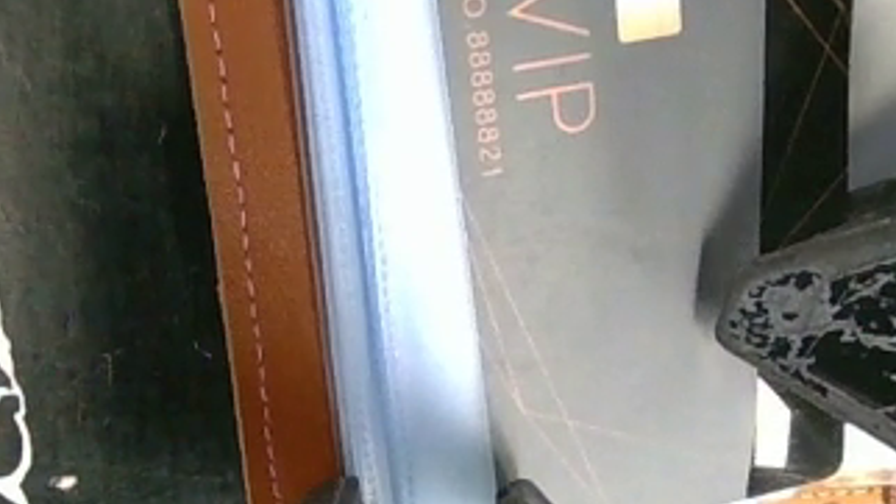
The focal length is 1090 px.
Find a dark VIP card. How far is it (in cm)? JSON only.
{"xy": [605, 40], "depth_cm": 13.2}
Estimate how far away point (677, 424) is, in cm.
15.3
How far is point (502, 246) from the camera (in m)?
0.138
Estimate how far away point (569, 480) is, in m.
0.152
